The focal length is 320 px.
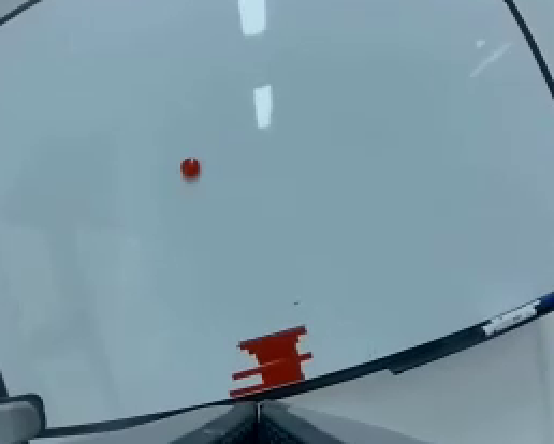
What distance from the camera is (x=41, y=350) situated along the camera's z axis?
0.481m

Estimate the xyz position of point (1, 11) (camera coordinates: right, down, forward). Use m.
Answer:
(-1.066, -0.850, 0.912)

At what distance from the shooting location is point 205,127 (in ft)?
1.651

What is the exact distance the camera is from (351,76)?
506 millimetres

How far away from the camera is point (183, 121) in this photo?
0.505 meters

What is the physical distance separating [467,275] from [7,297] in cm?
81.0

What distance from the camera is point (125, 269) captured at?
48.9 cm

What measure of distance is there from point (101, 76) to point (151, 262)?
0.350m

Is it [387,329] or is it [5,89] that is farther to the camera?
[5,89]

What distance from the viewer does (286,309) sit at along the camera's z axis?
47.9 centimetres

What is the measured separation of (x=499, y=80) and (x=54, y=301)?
88.0 cm

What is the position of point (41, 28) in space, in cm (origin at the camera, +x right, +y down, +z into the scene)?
(-48.1, -41.0, 53.0)

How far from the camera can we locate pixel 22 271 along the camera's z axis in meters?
0.492

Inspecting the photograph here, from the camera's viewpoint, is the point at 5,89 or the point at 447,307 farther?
the point at 5,89

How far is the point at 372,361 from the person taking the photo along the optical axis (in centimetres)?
46.8

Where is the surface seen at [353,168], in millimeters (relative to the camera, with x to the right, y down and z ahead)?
(117, -83, 494)

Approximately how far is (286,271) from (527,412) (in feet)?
2.974

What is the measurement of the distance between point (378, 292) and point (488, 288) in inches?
7.46

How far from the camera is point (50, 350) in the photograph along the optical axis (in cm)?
48.0

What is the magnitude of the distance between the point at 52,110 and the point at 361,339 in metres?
0.671
